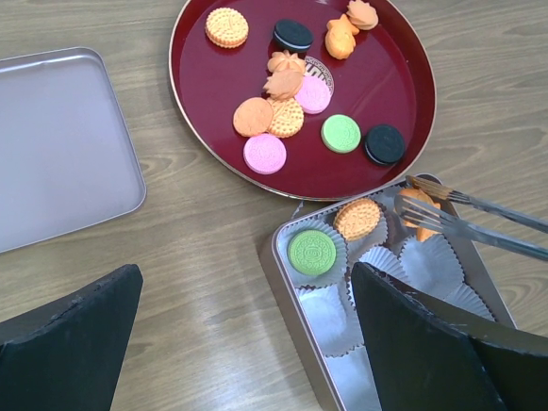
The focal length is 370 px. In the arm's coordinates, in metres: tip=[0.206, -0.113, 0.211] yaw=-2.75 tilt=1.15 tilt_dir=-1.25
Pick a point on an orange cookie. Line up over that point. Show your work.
Orange cookie: at (357, 218)
Going straight down, the gripper lands at: (213, 304)
Offset right in the image ~ 0.135 m
Offset up in the image ~ 0.080 m
Image right, in the arm's axes = (cos(yaw), sin(yaw)) = (cos(-2.75), sin(-2.75)) = (-0.924, -0.382)
Image up, in the arm's axes = (-sin(yaw), cos(yaw)) = (0.382, -0.924)
Move = offset right * image right + offset up * image up = 0.135 * (-0.924, -0.382) + 0.080 * (0.382, -0.924) = (-0.094, -0.125) m
Goal = tip + move = (0.206, -0.113) + (-0.094, -0.125) = (0.112, -0.238) m
Distance to move = sqrt((-0.094)**2 + (-0.125)**2) = 0.156 m
Lined up to begin with (within 0.02 m)? 0.156 >= 0.02, so no
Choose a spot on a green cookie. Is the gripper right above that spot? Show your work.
Green cookie: at (311, 252)
Going straight down, the gripper lands at: (213, 304)
Offset right in the image ~ 0.092 m
Offset up in the image ~ 0.049 m
Image right, in the arm's axes = (cos(yaw), sin(yaw)) = (cos(-2.75), sin(-2.75)) = (-0.924, -0.382)
Image up, in the arm's axes = (-sin(yaw), cos(yaw)) = (0.382, -0.924)
Move = offset right * image right + offset up * image up = 0.092 * (-0.924, -0.382) + 0.049 * (0.382, -0.924) = (-0.066, -0.080) m
Goal = tip + move = (0.206, -0.113) + (-0.066, -0.080) = (0.140, -0.193) m
Distance to move = sqrt((-0.066)**2 + (-0.080)**2) = 0.104 m
Lined up (within 0.02 m)? 0.104 >= 0.02, so no
